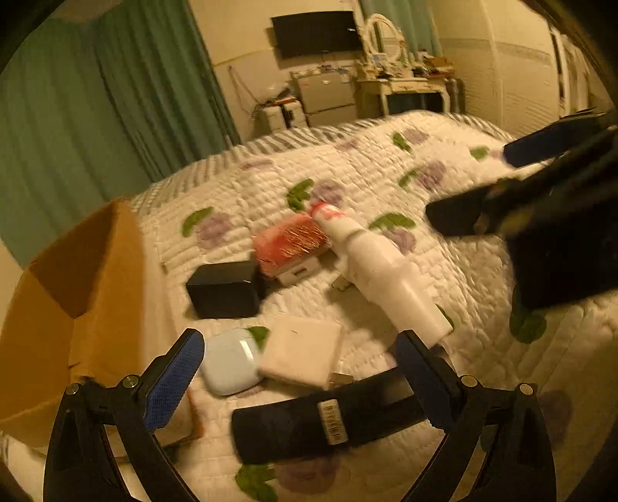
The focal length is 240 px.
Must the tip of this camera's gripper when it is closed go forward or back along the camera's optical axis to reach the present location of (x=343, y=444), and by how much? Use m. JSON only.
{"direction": "back", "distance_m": 0.022}

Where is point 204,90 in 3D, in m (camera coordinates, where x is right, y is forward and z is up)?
(-0.809, 1.515, 1.488)

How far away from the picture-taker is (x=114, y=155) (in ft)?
4.133

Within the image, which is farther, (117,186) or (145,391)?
(117,186)

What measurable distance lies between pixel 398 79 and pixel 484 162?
5.853ft

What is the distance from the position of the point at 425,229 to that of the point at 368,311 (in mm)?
111

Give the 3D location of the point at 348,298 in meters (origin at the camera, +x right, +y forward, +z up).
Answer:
(0.040, 0.190, -0.028)

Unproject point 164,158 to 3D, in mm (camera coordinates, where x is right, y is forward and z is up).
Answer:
(-1225, 1756, 967)

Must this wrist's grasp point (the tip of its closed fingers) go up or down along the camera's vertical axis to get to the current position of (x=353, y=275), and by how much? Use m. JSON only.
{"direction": "up", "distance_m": 0.026}

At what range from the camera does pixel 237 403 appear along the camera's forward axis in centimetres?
15.3

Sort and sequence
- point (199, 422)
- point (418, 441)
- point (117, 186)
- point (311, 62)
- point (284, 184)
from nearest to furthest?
point (418, 441) → point (199, 422) → point (284, 184) → point (117, 186) → point (311, 62)

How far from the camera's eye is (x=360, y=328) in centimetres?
16.9

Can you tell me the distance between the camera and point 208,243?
26.6 centimetres

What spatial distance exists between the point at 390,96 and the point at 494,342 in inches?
87.80

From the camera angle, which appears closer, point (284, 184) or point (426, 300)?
point (426, 300)

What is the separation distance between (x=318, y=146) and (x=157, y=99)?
6.728 feet

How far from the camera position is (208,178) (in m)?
0.339

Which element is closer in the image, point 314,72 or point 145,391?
point 145,391

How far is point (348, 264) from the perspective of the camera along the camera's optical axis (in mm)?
178

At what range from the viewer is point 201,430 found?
0.139 metres

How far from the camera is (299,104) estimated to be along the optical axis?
1.402 meters

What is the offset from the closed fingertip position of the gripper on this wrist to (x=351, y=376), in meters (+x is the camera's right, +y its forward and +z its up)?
(0.035, 0.012, -0.040)

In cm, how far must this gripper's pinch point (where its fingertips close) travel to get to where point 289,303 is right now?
7.5

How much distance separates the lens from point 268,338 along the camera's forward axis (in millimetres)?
168

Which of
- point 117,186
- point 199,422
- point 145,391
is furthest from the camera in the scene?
point 117,186

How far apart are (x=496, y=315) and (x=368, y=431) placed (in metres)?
0.125

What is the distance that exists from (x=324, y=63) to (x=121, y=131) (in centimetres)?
184.7
